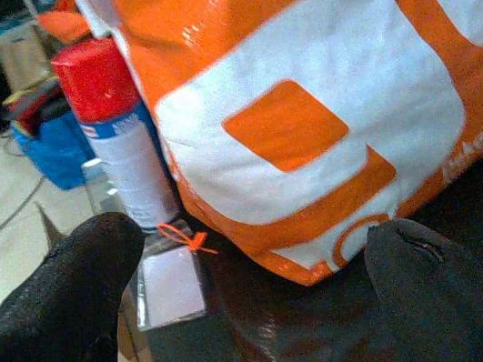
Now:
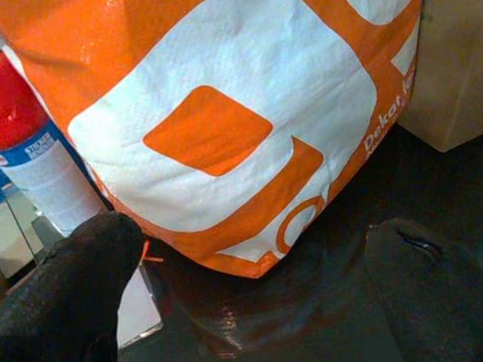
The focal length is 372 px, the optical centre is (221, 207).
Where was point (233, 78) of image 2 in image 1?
[318, 77]
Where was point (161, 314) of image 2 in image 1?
[206, 302]
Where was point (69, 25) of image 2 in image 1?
[177, 9]
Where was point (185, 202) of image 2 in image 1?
[250, 192]
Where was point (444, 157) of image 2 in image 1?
out of view
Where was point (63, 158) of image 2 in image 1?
[143, 140]
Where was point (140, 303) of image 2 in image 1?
[186, 288]
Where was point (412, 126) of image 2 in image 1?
out of view
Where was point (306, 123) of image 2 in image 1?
[384, 134]
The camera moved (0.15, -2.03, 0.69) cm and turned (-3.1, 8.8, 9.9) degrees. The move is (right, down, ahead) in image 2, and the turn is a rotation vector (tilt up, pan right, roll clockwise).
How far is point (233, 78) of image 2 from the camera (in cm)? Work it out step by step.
Same point in image 1: (318, 77)
Lens distortion: small
Without the rotation = (318, 77) rotated by (3.1, -8.8, -9.9) degrees = (235, 47)
Disparity in y = 47 - 78 = -31 px
Pixels from centre = 47 - 207 = -160 px
Depth = (focal length * move down - pixels from centre * move ahead) / disparity = (372 * (-2.03) - (-160) * 0.69) / (-31) = (-755.16 - (-110.4)) / (-31) = -644.76 / (-31) = 20.8 cm
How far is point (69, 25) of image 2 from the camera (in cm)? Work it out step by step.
Same point in image 1: (177, 9)
Lens distortion: small
Without the rotation = (177, 9) rotated by (3.1, -8.8, -9.9) degrees = (77, -9)
Disparity in y = -9 - 25 = -34 px
Pixels from centre = -9 - 207 = -216 px
Depth = (focal length * move down - pixels from centre * move ahead) / disparity = (372 * (-2.03) - (-216) * 0.69) / (-34) = (-755.16 - (-149.04)) / (-34) = -606.12 / (-34) = 17.8 cm
